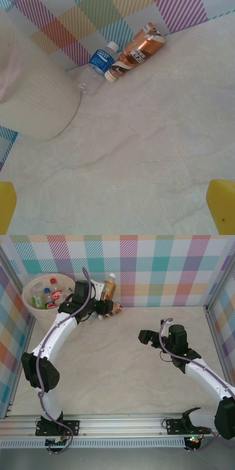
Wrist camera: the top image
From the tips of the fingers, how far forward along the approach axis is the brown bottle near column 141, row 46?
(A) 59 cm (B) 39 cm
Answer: B
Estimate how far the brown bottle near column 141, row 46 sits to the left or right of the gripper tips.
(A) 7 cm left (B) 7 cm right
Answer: B
